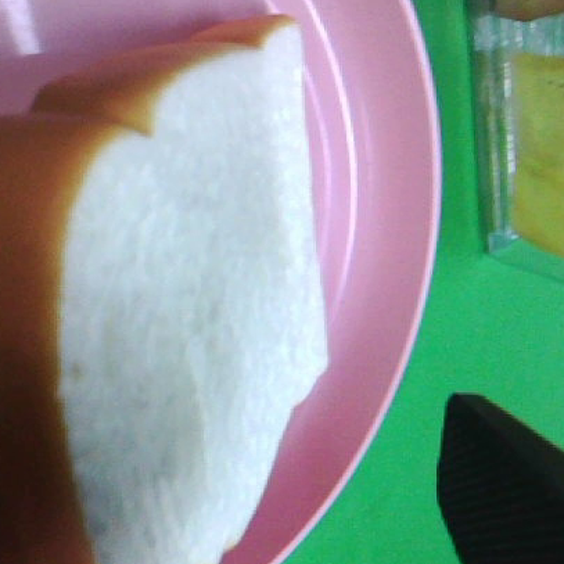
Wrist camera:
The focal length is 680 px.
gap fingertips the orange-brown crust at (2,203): 6 cm
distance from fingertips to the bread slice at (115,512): 3 cm
